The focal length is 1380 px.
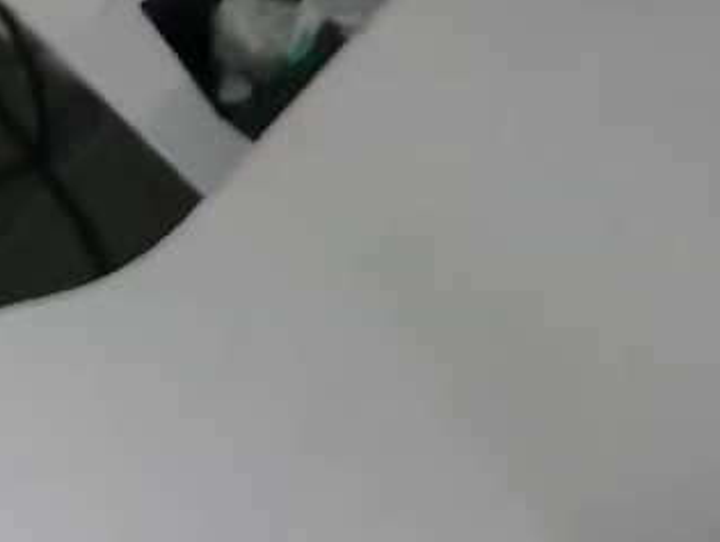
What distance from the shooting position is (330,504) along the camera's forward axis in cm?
23.7

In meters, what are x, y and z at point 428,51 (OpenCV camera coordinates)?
(0.012, -0.038, 0.238)

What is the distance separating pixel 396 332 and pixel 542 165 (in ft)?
0.12

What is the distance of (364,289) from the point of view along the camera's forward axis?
0.24 metres

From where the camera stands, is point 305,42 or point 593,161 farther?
point 305,42

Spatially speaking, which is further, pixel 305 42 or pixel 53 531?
pixel 305 42

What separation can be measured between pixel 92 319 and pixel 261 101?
46.0 centimetres

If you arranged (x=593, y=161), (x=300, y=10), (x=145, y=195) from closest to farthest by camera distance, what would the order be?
1. (x=593, y=161)
2. (x=300, y=10)
3. (x=145, y=195)

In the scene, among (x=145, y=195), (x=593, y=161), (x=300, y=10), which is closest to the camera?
(x=593, y=161)

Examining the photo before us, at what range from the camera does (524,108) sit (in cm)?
23.5

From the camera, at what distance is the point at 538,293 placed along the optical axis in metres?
0.23

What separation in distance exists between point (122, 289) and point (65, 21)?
0.56 meters

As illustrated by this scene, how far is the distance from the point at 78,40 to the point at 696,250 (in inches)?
23.30

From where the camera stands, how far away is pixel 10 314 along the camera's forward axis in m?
0.25

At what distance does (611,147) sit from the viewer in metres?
0.23

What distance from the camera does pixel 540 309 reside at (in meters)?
0.23

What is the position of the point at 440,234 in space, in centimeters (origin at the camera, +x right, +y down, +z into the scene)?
(1.4, -0.6, 23.6)

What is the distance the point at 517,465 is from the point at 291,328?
0.04m

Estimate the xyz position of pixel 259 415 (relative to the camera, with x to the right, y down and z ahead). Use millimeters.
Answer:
(-17, 25, 240)

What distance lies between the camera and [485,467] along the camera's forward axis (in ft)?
0.77

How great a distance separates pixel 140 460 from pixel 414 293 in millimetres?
57

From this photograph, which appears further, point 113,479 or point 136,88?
point 136,88

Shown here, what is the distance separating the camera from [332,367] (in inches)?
9.37
